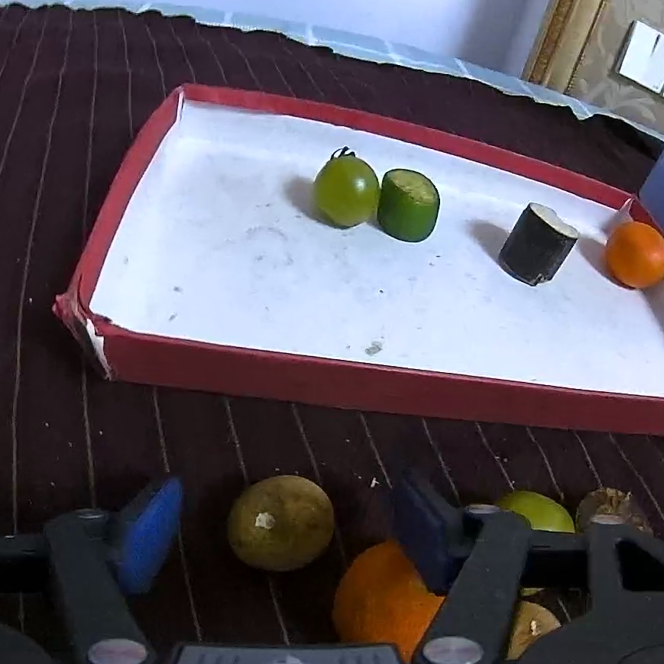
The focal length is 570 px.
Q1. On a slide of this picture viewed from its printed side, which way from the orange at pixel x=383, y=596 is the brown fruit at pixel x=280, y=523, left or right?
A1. left

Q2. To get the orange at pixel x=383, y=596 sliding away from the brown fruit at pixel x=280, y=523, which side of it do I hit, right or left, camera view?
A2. left

